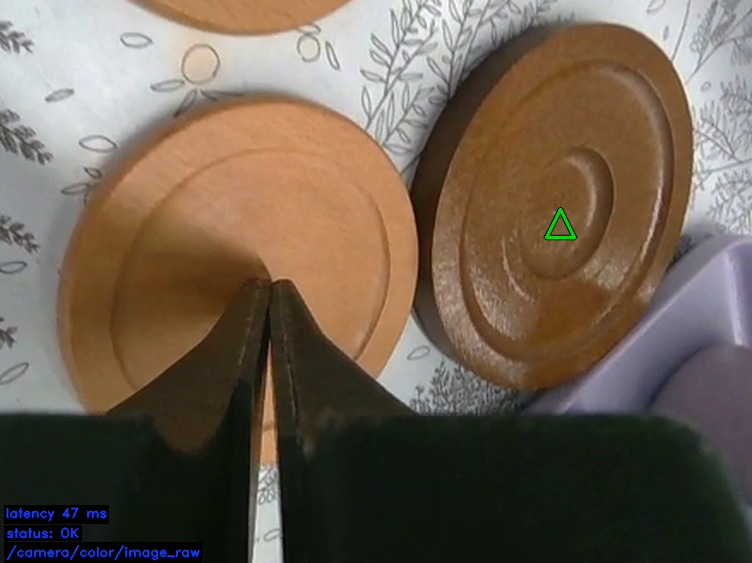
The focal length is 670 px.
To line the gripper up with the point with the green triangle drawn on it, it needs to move nine centimetres right.
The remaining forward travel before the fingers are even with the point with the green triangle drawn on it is four centimetres.
